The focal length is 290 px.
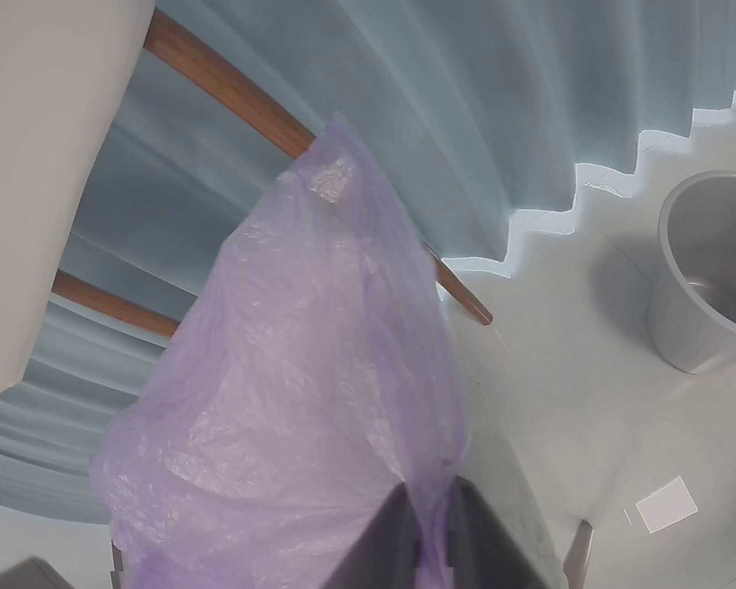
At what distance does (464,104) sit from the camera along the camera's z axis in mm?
442

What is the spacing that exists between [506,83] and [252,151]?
1.273ft

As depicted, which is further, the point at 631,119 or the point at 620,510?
the point at 631,119

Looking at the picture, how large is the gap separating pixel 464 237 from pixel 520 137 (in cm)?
22.4

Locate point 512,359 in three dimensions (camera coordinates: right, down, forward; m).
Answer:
(0.275, 0.121, 0.496)

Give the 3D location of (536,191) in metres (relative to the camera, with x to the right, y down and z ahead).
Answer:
(0.338, -0.226, 0.522)

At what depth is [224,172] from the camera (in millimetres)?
370

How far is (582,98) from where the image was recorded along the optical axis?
43.0cm

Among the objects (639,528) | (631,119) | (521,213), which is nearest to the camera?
(639,528)

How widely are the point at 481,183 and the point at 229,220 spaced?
44.5 centimetres

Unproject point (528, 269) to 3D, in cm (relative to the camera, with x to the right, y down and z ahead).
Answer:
(33.6, -6.2, 55.4)

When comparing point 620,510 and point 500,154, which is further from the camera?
point 500,154

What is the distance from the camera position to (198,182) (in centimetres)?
38.9

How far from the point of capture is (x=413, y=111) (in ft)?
1.291

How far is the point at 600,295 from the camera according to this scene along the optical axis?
16.96 inches

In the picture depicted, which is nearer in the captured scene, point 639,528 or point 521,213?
point 639,528

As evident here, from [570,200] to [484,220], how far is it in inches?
7.87

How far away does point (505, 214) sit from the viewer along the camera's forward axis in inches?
22.41

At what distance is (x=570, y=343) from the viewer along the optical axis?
0.435m

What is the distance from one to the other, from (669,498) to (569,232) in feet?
1.819

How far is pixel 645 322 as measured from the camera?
1.175 ft

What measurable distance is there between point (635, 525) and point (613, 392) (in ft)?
0.783

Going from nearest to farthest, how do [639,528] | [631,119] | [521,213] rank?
[639,528] < [631,119] < [521,213]
